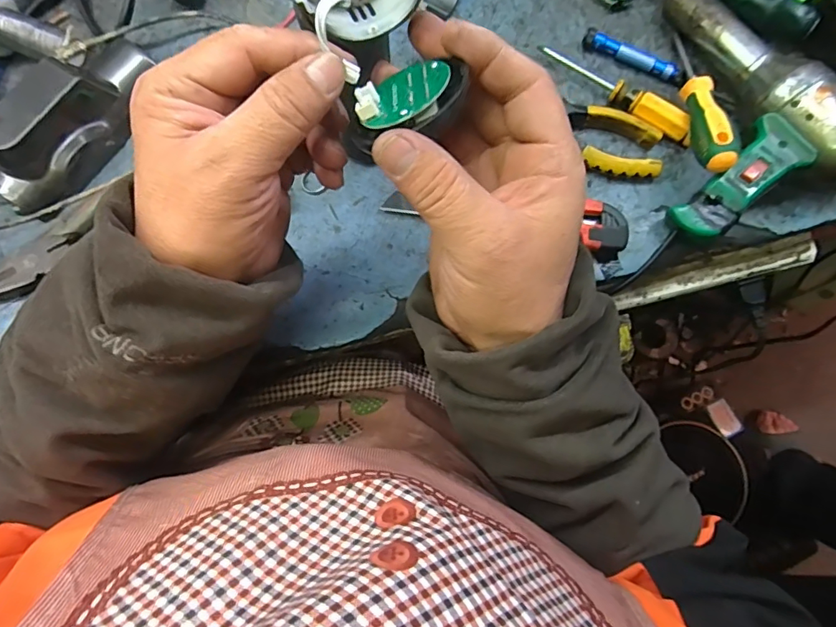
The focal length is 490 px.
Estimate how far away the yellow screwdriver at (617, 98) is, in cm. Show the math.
Opposite edges: (538, 47), (689, 131)
Actual span across the line of sight ≈ 14.3 cm
Apparent span = √((689 − 538)² + (131 − 47)²) = 173 px
Distance = focal length × actual span ÷ apparent span = 490 × 14.3 ÷ 173 = 40.5 cm
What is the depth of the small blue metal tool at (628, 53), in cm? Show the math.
Opposite edges: (583, 37), (687, 79)
Actual span across the line of sight ≈ 9.6 cm
Apparent span = √((687 − 583)² + (79 − 37)²) = 112 px
Distance = focal length × actual span ÷ apparent span = 490 × 9.6 ÷ 112 = 42.0 cm
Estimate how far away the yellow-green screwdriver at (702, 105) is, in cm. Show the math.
Opposite edges: (672, 31), (734, 165)
Actual span across the line of sight ≈ 11.5 cm
Apparent span = √((734 − 672)² + (165 − 31)²) = 148 px
Distance = focal length × actual span ÷ apparent span = 490 × 11.5 ÷ 148 = 38.1 cm
